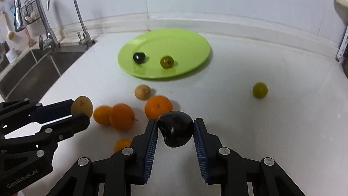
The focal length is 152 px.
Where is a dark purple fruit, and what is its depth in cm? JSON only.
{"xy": [176, 128], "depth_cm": 10.8}
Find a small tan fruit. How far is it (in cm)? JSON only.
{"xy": [142, 91], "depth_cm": 24.7}
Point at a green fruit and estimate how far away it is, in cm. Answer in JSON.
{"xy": [260, 90], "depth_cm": 23.0}
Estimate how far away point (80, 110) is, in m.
0.13
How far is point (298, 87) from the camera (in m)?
0.25
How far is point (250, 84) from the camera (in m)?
0.27
